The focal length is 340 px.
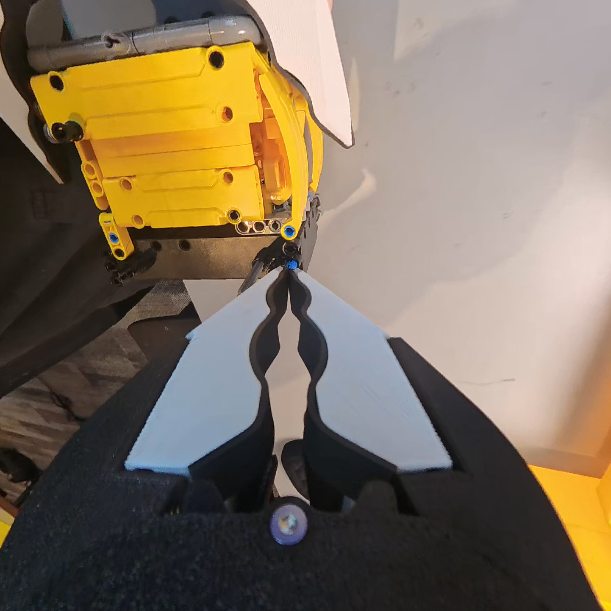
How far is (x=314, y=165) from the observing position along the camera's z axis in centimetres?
17.9

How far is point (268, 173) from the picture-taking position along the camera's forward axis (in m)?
0.15

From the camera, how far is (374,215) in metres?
0.23

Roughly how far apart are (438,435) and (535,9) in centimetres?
19.7

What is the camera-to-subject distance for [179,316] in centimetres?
46.5

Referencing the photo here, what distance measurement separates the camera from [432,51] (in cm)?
17.5

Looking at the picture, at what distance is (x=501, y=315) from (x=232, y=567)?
0.828 feet

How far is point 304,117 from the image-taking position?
157mm

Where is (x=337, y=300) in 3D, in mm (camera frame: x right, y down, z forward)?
(10, -2, 112)

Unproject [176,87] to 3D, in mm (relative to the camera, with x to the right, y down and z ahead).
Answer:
(-46, -78, 119)

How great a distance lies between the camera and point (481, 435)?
71mm

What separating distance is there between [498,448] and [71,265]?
1.081 feet

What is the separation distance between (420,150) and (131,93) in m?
0.15

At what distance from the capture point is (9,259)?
9.66 inches

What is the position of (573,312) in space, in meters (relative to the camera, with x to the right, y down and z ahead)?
(0.176, 0.004, 0.232)

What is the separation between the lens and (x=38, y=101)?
5.10 inches
